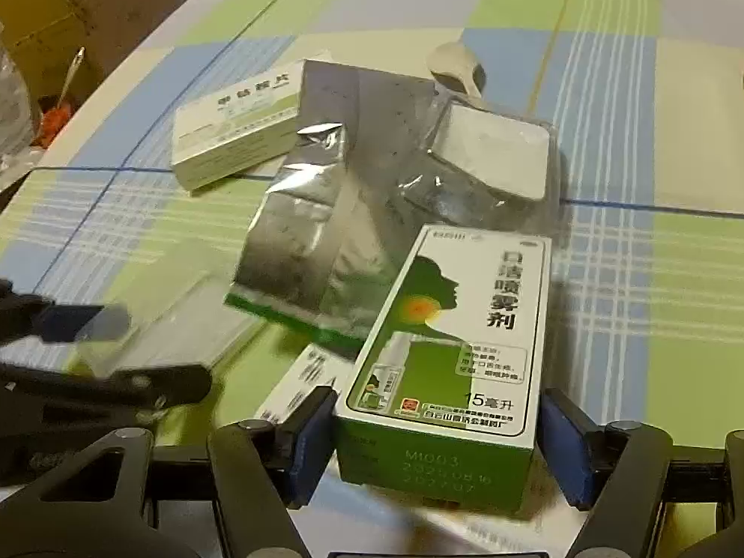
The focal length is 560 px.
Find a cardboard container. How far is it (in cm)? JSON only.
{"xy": [437, 415], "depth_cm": 13.2}
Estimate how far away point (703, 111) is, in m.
0.31
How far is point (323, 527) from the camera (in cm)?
19.1
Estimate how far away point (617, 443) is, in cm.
9.9
